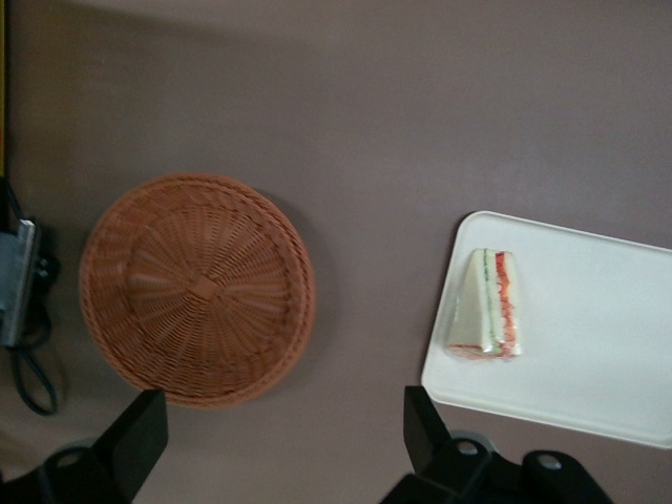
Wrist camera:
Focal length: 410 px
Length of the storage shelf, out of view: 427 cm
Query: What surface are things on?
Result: They are on a plain, smooth, grayish-brown surface.
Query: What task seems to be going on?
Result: A robot seems to be getting ready to move a sandwich between a tray and a basket.
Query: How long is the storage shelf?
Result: 427 cm
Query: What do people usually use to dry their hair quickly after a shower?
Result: A hair dryer
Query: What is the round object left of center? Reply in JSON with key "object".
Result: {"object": "wicker basket"}
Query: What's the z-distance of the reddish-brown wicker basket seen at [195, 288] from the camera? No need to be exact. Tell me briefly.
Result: Approximately 0.54m.
